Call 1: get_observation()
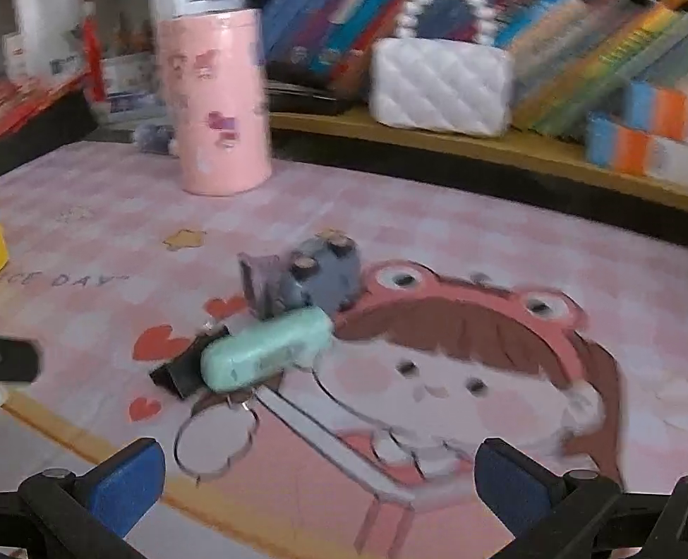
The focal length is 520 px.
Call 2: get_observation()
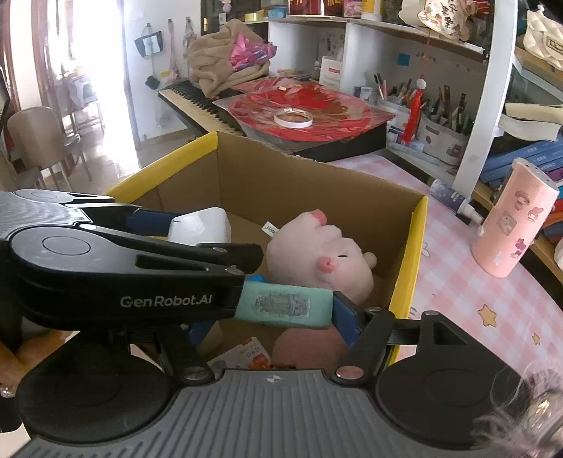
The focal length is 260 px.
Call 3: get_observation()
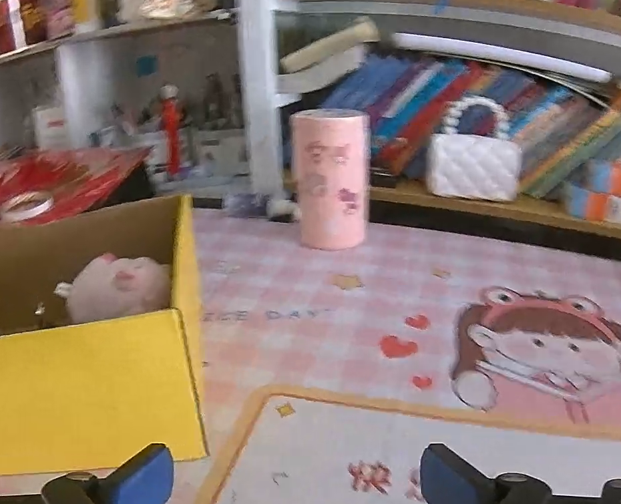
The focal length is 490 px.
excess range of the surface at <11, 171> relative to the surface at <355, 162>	22 centimetres
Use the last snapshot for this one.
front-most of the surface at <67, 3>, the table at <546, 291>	the table at <546, 291>
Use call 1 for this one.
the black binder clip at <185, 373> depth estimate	25 centimetres
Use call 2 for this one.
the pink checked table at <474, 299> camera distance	26 centimetres
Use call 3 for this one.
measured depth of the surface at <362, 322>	47 centimetres
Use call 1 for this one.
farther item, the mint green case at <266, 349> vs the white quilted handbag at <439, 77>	the white quilted handbag
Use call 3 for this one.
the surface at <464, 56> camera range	65 centimetres
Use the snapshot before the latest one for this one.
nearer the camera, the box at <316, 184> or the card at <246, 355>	the card
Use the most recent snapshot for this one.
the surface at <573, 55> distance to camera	67 centimetres
